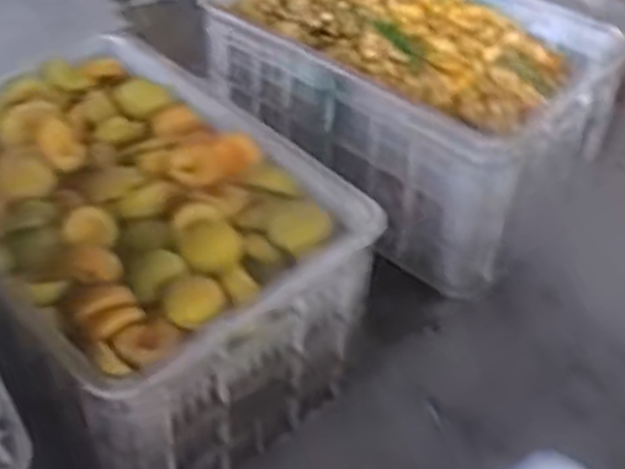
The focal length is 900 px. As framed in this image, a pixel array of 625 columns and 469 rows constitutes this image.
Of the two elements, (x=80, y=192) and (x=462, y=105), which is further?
(x=462, y=105)

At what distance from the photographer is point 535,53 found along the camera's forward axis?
50.39 inches

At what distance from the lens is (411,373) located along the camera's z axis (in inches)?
45.13

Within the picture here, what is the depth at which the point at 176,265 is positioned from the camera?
885mm

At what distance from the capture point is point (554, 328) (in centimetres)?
118.0

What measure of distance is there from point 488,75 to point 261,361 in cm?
54.4

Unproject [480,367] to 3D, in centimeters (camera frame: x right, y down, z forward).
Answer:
(20.9, 16.6, 115.5)

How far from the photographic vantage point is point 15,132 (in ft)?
3.419

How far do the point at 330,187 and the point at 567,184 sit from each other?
1.538 feet

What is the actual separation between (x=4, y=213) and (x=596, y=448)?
0.733 metres

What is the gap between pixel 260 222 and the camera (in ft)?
3.206

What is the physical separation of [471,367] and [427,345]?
6.0 centimetres

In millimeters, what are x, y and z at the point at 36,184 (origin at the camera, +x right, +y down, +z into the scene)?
(-316, -57, 1011)

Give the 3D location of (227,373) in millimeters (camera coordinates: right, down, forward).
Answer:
(-82, 134, 874)

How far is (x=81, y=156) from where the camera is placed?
1.030 m

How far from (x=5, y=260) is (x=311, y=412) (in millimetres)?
388

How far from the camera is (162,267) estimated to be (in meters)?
0.881

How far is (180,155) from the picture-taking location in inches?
40.73

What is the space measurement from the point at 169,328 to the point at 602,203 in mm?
736

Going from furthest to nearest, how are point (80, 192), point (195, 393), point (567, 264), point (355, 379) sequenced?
point (567, 264), point (355, 379), point (80, 192), point (195, 393)

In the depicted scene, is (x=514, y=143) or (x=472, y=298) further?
(x=472, y=298)

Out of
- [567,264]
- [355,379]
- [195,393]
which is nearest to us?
[195,393]

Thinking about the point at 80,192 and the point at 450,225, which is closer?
the point at 80,192
